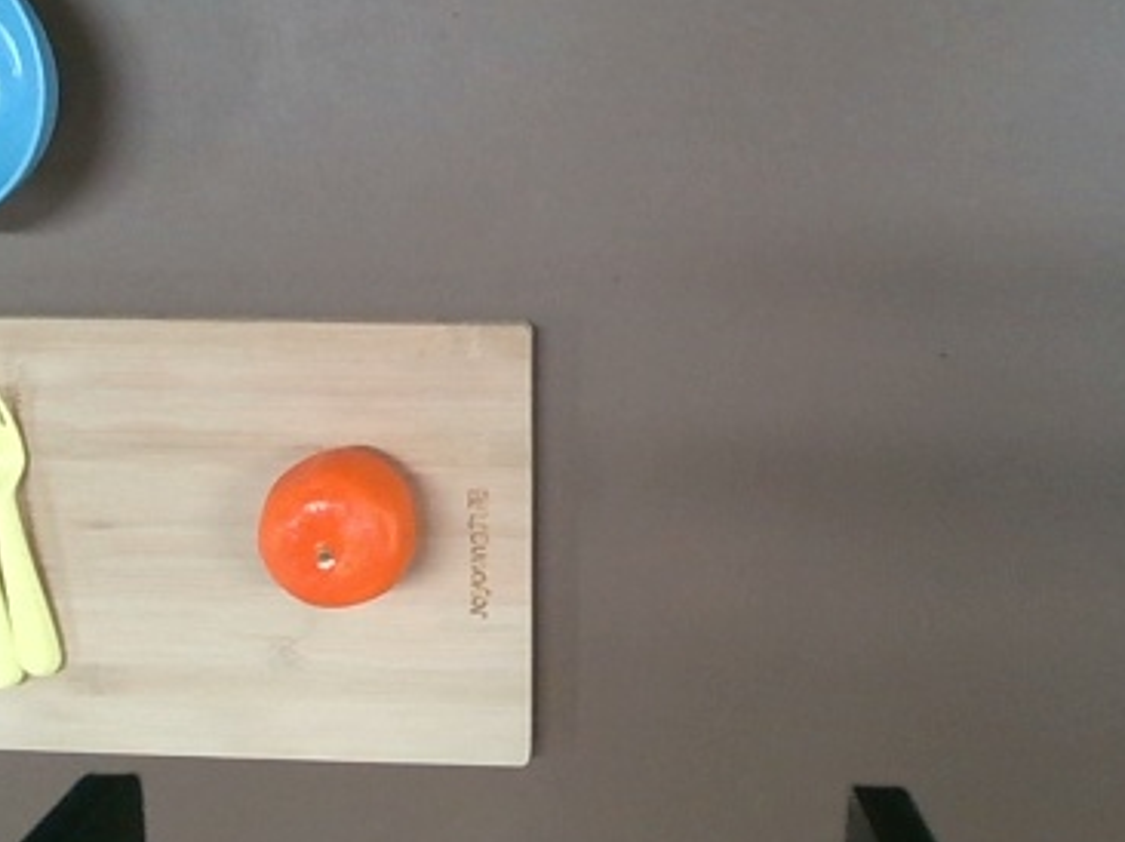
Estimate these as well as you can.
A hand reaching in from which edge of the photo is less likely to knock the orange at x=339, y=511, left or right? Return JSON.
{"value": "right"}
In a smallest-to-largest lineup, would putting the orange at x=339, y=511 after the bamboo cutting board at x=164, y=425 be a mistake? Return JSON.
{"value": "yes"}
